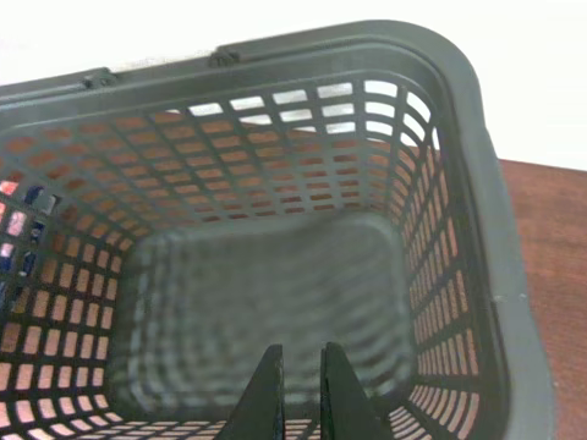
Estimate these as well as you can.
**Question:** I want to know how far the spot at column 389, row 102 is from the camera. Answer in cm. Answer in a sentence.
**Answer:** The camera is separated from the spot at column 389, row 102 by 31.2 cm.

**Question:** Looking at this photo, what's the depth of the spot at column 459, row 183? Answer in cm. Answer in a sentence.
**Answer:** From the look of it, the spot at column 459, row 183 is 23.2 cm from the camera.

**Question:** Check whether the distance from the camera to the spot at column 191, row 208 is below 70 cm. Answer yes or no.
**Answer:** Yes

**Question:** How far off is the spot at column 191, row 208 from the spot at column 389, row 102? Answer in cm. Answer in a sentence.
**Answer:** The distance from the spot at column 389, row 102 to the spot at column 191, row 208 is 27.7 cm.

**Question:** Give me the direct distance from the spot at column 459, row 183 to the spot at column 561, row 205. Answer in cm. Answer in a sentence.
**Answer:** Measured point to point, the spot at column 459, row 183 and the spot at column 561, row 205 are 33.2 cm apart.

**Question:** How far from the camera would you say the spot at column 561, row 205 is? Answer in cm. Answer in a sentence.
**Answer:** The estimated depth of the spot at column 561, row 205 from the camera is 47.0 cm.

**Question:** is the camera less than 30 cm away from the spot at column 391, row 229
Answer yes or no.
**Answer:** No

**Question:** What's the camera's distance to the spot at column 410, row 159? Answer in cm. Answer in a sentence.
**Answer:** From the viewpoint of this photo, the spot at column 410, row 159 is 34.9 cm away.

